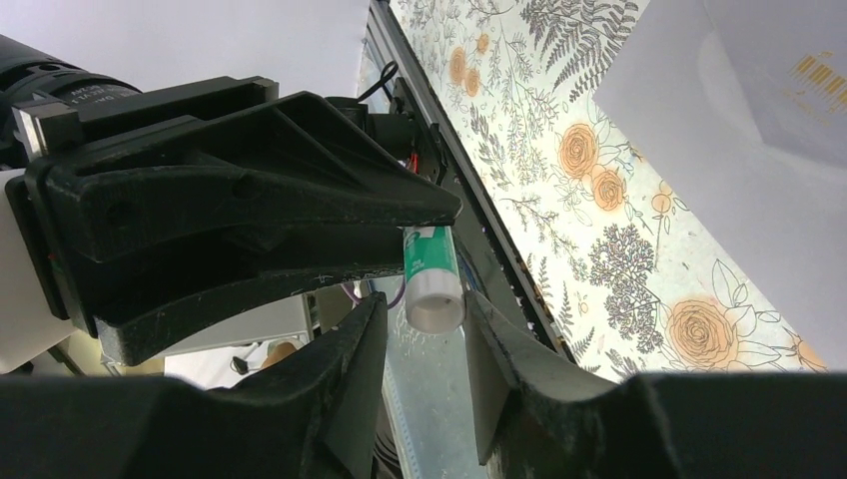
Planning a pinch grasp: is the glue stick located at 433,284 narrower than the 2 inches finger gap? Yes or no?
Yes
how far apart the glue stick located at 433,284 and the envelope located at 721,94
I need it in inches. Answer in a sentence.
The Euclidean distance from the glue stick located at 433,284 to the envelope located at 721,94 measures 7.4 inches.
